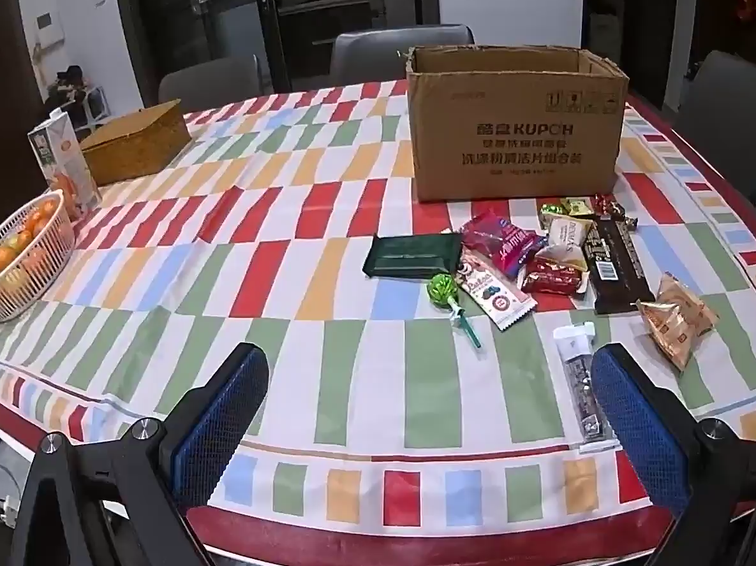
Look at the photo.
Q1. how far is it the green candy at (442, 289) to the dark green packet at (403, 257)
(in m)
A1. Around 0.060 meters.

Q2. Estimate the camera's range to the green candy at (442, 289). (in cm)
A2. The green candy at (442, 289) sits about 31.7 centimeters away.

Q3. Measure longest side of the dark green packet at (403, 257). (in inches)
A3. 3.5 inches.

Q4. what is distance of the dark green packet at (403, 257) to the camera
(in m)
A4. The camera is 0.361 meters from the dark green packet at (403, 257).

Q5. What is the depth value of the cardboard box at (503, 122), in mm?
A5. It's roughly 381 millimeters from the lens.

